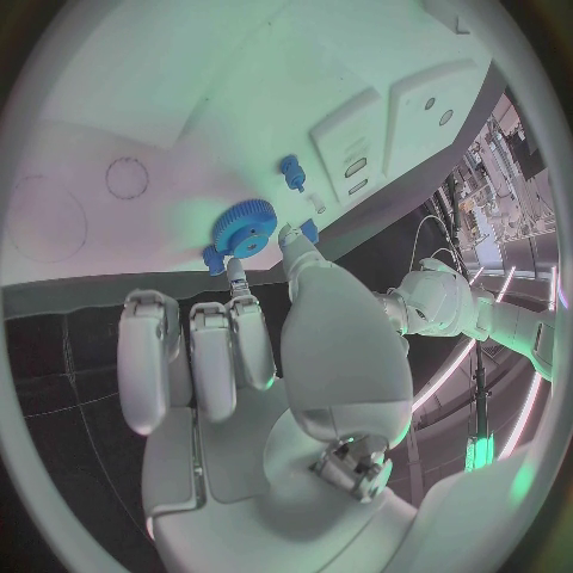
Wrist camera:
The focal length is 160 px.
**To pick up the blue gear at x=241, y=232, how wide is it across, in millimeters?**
Roughly 56 millimeters.

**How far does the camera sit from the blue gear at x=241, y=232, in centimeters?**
Roughly 12.7 centimeters.

